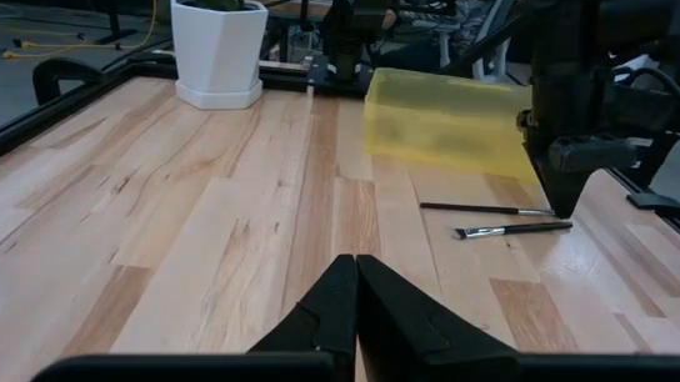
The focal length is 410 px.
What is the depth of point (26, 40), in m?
3.806
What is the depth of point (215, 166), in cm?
45.5
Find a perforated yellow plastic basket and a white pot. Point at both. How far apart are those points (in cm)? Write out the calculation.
Perforated yellow plastic basket: at (440, 117), depth ≈ 49.1 cm
White pot: at (215, 35), depth ≈ 53.9 cm
Offset in the image plane ≈ 31.1 cm
Depth offset = 53.9 − 49.1 = 4.8 cm
Straight-line distance = √(offset in the image plane² + depth offset²) = √(31.1² + 4.8²) = 31.5 cm
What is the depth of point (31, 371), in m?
0.232
